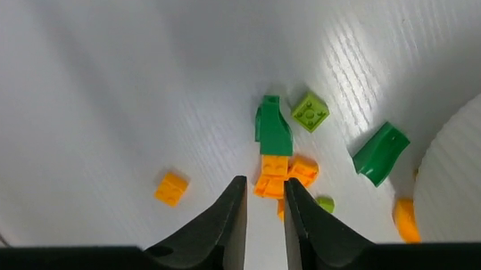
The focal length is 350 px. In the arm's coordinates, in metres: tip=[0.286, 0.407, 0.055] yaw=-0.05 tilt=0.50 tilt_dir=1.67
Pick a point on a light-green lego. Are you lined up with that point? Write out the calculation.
Light-green lego: at (311, 111)
Where the gripper would land: (273, 135)
Offset right in the image ≈ 0.021 m
Offset up in the image ≈ 0.013 m
Image right, in the arm's axes = (cos(yaw), sin(yaw)) = (cos(-0.05), sin(-0.05)) = (0.999, -0.050)
Image up, in the arm's axes = (-sin(yaw), cos(yaw)) = (0.050, 0.999)
Move = offset right * image right + offset up * image up = 0.021 * (0.999, -0.050) + 0.013 * (0.050, 0.999) = (0.022, 0.012) m
New position = tip + move = (0.286, 0.407) + (0.022, 0.012) = (0.308, 0.419) m
Length of the move = sqrt(0.022^2 + 0.012^2) = 0.025 m
Lined up (within 0.02 m)? 0.025 >= 0.02, so no
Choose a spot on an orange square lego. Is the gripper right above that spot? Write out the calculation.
Orange square lego: at (170, 190)
Where the gripper would land: (273, 135)
Offset right in the image ≈ -0.067 m
Offset up in the image ≈ -0.043 m
Image right, in the arm's axes = (cos(yaw), sin(yaw)) = (cos(-0.05), sin(-0.05)) = (0.999, -0.050)
Image up, in the arm's axes = (-sin(yaw), cos(yaw)) = (0.050, 0.999)
Move = offset right * image right + offset up * image up = -0.067 * (0.999, -0.050) + (-0.043) * (0.050, 0.999) = (-0.069, -0.040) m
New position = tip + move = (0.286, 0.407) + (-0.069, -0.040) = (0.217, 0.367) m
Length of the move = sqrt((-0.069)^2 + (-0.040)^2) = 0.080 m
Lined up (within 0.02 m)? 0.080 >= 0.02, so no
